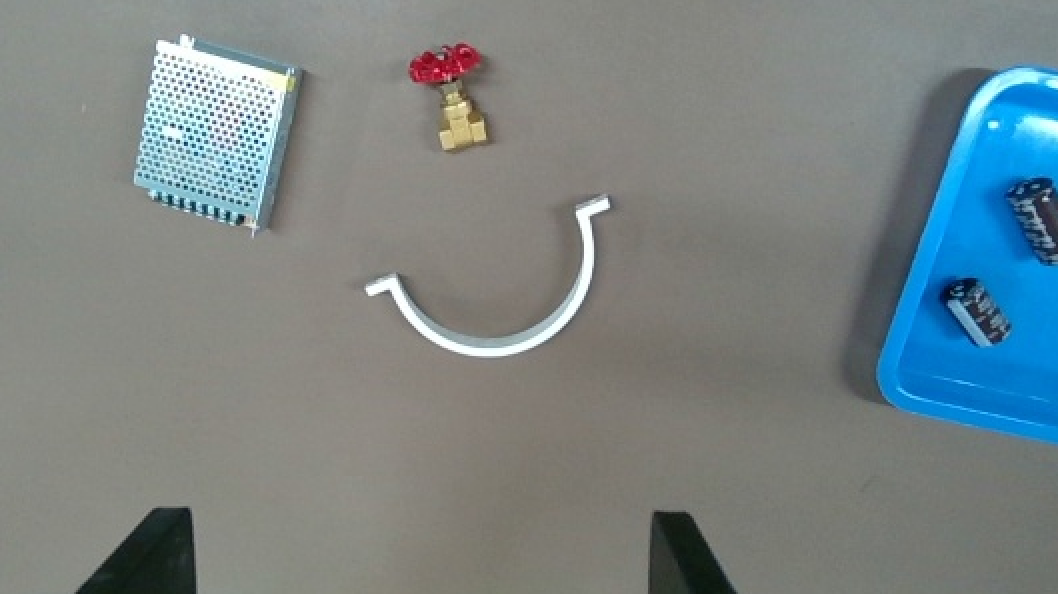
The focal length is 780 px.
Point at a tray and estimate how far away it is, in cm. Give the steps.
Pixel: (1035, 121)
Opposite edges: (991, 79), (991, 429)
Apparent span = 429 - 79 = 350 px
Actual span ≈ 26.3 cm
Distance from the camera = focal length * actual span / apparent span = 780 * 26.3 / 350 = 58.6 cm
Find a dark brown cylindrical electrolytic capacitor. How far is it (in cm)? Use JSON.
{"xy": [1039, 207], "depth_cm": 55.6}
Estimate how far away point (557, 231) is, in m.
0.609
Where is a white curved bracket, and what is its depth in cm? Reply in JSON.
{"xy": [533, 337], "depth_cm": 60.7}
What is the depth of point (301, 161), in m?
0.610
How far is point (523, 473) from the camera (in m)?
0.655
